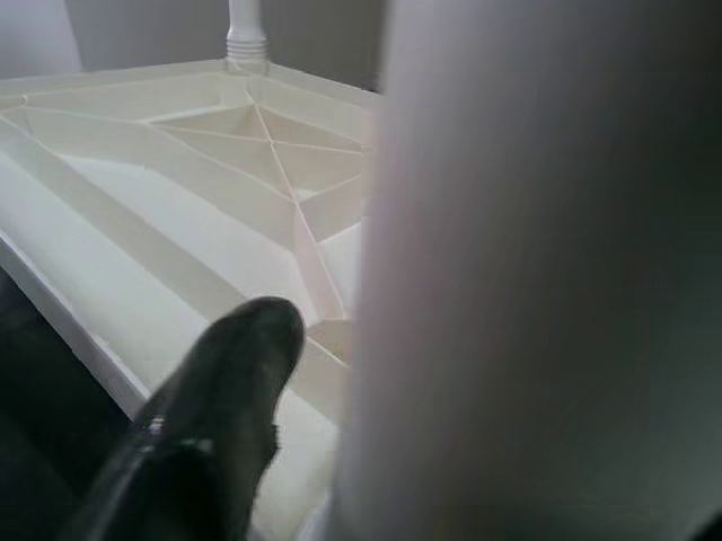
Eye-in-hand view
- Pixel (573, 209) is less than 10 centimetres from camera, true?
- yep
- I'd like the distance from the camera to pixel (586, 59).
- 5.9 centimetres
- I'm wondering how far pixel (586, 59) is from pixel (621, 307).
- 3.3 centimetres
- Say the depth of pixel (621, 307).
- 6.1 centimetres
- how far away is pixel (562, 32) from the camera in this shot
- 6.2 centimetres
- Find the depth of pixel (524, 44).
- 6.7 centimetres
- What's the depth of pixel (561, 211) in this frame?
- 6.2 centimetres
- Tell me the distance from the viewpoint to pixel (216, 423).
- 6.0 centimetres
